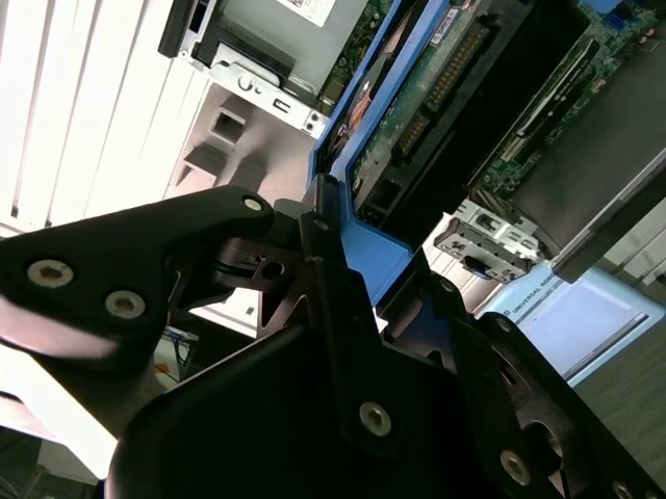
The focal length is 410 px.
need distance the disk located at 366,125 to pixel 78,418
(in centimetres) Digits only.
13.3
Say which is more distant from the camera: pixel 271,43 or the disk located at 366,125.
pixel 271,43
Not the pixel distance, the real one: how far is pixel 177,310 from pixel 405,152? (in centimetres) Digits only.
8.1
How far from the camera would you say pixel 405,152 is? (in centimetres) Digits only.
12.9
